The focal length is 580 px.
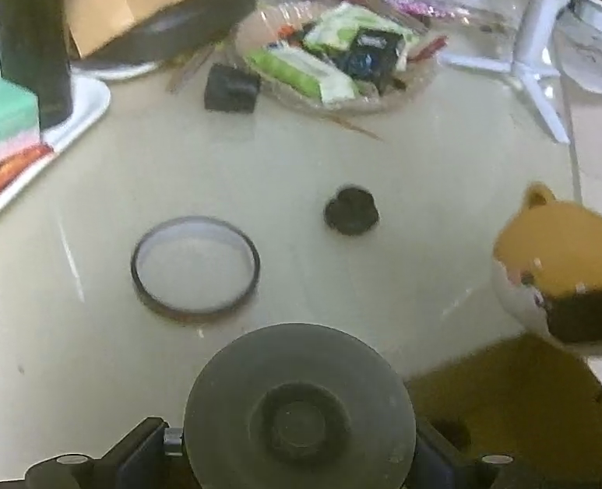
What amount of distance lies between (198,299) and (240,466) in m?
0.253

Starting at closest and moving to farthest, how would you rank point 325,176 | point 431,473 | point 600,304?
point 431,473 < point 600,304 < point 325,176

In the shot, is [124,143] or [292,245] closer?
[292,245]

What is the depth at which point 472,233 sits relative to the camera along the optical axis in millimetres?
460

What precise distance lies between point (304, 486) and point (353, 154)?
0.418 metres

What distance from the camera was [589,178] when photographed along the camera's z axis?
54.08 inches

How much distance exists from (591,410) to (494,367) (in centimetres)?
5.8

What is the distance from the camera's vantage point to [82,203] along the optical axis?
42.6cm

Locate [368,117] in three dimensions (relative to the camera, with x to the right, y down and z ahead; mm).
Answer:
(67, -126, 566)

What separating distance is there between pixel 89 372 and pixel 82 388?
0.012 m

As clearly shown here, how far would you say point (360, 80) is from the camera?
0.564m

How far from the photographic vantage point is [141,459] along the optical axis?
0.117 meters

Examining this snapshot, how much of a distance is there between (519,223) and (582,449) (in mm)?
143

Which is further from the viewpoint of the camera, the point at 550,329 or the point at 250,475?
the point at 550,329

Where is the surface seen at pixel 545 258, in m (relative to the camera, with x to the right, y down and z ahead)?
(0.091, 0.004, 0.203)

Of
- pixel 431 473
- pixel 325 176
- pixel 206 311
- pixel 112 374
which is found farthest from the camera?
pixel 325 176

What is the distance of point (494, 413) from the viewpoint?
12.71 inches

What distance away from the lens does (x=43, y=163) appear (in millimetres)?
426

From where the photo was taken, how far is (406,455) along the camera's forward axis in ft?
0.417

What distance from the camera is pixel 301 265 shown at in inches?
16.04

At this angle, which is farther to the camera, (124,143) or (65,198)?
(124,143)

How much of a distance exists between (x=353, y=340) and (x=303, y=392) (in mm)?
20

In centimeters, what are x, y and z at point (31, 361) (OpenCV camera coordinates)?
(-16.4, 6.9, 32.0)
